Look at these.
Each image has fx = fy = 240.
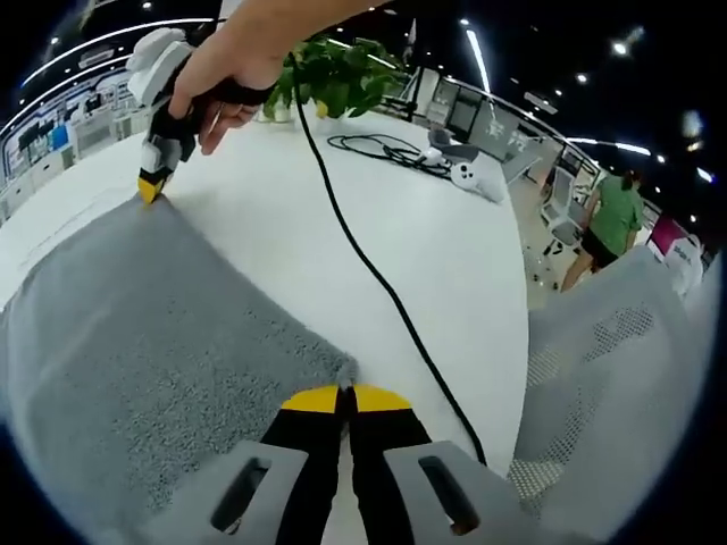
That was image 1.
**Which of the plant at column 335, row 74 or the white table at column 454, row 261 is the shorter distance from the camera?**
The white table.

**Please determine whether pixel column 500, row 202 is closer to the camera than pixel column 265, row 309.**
No.

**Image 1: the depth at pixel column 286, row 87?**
About 436 mm.

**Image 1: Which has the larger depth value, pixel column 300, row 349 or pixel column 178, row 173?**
Pixel column 178, row 173.

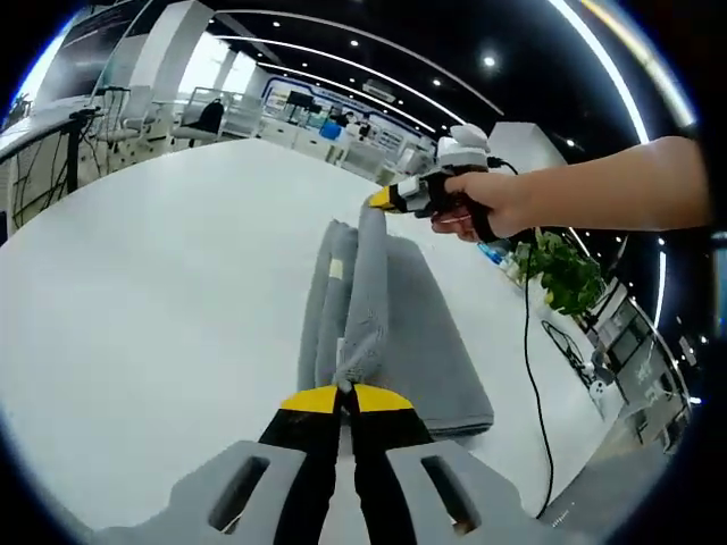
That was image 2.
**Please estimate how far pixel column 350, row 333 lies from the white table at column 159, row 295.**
About 158 mm.

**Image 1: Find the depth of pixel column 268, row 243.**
About 202 mm.

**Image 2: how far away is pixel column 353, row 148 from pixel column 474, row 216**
About 2548 mm.

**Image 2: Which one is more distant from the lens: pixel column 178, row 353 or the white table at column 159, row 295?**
The white table at column 159, row 295.

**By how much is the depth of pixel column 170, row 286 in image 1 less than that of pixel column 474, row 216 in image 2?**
139 mm.

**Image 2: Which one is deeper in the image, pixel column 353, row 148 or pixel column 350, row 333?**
Pixel column 353, row 148.

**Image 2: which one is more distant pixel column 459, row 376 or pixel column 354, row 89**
Pixel column 354, row 89.

